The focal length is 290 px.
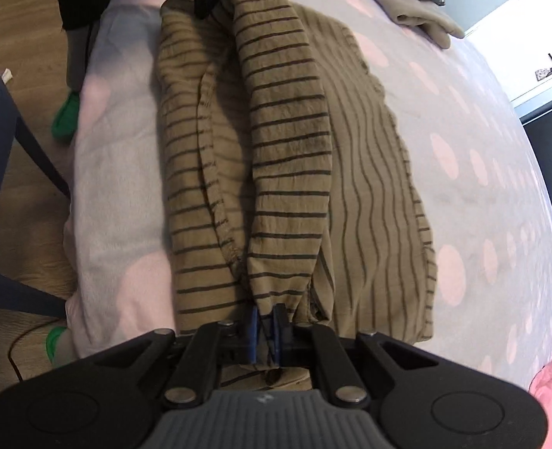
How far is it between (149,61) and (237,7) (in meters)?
0.094

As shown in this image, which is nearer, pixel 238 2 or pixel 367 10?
pixel 238 2

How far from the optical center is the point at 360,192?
0.669ft

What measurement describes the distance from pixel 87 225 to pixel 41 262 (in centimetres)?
65.1

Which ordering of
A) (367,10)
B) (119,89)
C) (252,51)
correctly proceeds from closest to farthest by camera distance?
(252,51) < (119,89) < (367,10)

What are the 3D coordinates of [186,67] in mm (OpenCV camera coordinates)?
(-66, -120, 192)

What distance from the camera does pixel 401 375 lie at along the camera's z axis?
0.192 ft

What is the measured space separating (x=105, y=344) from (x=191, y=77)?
194 millimetres

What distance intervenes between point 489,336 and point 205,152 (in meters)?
0.429

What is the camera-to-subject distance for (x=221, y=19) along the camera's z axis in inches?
7.91

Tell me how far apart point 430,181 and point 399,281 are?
182 mm

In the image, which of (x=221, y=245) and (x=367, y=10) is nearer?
(x=221, y=245)

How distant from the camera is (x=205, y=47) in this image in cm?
19.9

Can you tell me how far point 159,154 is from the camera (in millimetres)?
191

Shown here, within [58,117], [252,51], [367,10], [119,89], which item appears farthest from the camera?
[58,117]

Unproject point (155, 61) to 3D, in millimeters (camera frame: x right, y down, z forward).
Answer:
(-103, -144, 211)

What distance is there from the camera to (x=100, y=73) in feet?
0.620

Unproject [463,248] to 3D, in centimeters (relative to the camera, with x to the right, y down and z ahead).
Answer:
(24.5, 2.9, 32.3)

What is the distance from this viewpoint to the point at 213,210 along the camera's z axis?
172mm

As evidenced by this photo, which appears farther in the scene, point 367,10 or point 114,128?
point 367,10

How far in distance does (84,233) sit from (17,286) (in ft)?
1.021

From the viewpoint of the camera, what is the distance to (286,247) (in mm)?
148

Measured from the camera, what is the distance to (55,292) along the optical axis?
0.577 meters
